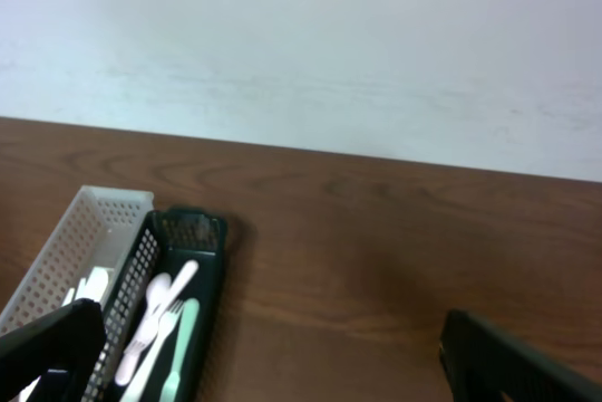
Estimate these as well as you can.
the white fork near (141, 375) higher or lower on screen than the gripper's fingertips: Lower.
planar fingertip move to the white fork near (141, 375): Left: 168 mm, down: 329 mm.
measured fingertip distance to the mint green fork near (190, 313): 448 mm.
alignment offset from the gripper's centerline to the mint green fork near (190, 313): Left: 115 mm, down: 286 mm.
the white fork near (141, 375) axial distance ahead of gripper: 255 mm.
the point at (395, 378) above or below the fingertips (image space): Below.
